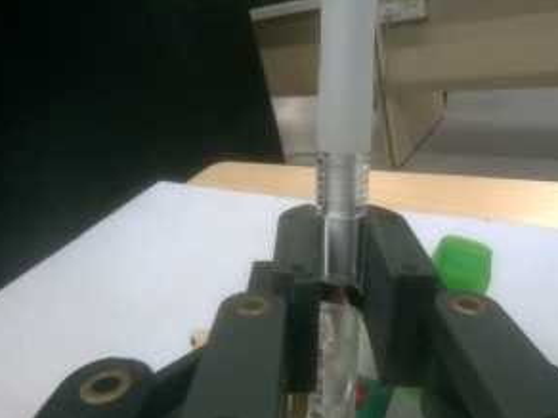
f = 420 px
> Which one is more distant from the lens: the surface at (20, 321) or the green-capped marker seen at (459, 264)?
The surface at (20, 321)
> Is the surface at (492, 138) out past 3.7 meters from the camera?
No
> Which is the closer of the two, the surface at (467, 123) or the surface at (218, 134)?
The surface at (218, 134)
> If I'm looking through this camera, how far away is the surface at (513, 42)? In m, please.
About 1.274 meters
